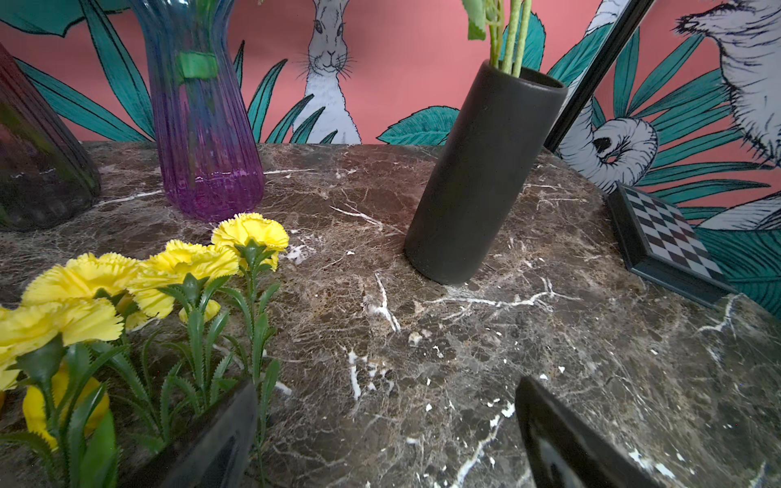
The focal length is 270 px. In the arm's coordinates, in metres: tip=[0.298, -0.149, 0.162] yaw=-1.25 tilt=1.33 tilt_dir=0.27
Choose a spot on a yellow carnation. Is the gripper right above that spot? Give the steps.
Yellow carnation: pixel (248, 226)
Going straight down, the gripper lands at: (338, 482)
Offset right in the picture ≈ -0.111 m
Offset up in the picture ≈ 0.162 m
Picture right, in the arm's axes = (cos(yaw), sin(yaw)) = (cos(-1.25), sin(-1.25)) = (0.315, -0.949)
Picture up, in the arm's axes = (-sin(yaw), cos(yaw)) = (0.949, 0.315)
Move = offset right × picture right + offset up × picture up = -0.111 × (0.315, -0.949) + 0.162 × (0.949, 0.315) = (0.119, 0.156) m
Target = tip + move = (0.298, -0.149) + (0.119, 0.156) = (0.417, 0.007) m
Distance to move = √(0.119² + 0.156²) = 0.196 m
Lined up (within 0.02 m)? 0.196 ≥ 0.02, so no
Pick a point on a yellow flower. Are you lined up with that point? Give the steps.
Yellow flower: pixel (212, 261)
Going straight down, the gripper lands at: (338, 482)
Offset right in the picture ≈ -0.126 m
Offset up in the picture ≈ 0.122 m
Picture right, in the arm's axes = (cos(yaw), sin(yaw)) = (cos(-1.25), sin(-1.25)) = (0.315, -0.949)
Picture up, in the arm's axes = (-sin(yaw), cos(yaw)) = (0.949, 0.315)
Move = offset right × picture right + offset up × picture up = -0.126 × (0.315, -0.949) + 0.122 × (0.949, 0.315) = (0.076, 0.158) m
Target = tip + move = (0.298, -0.149) + (0.076, 0.158) = (0.374, 0.009) m
Distance to move = √(0.076² + 0.158²) = 0.175 m
Lined up (within 0.02 m)? 0.175 ≥ 0.02, so no
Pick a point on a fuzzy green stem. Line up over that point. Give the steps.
Fuzzy green stem: pixel (516, 72)
Going straight down, the gripper lands at: (338, 482)
Offset right in the picture ≈ 0.096 m
Offset up in the picture ≈ 0.212 m
Picture right, in the arm's axes = (cos(yaw), sin(yaw)) = (cos(-1.25), sin(-1.25)) = (0.315, -0.949)
Picture up, in the arm's axes = (-sin(yaw), cos(yaw)) = (0.949, 0.315)
Move = offset right × picture right + offset up × picture up = 0.096 × (0.315, -0.949) + 0.212 × (0.949, 0.315) = (0.231, -0.024) m
Target = tip + move = (0.298, -0.149) + (0.231, -0.024) = (0.529, -0.173) m
Distance to move = √(0.231² + (-0.024)²) = 0.232 m
Lined up before moving (within 0.02 m)? 0.232 ≥ 0.02, so no
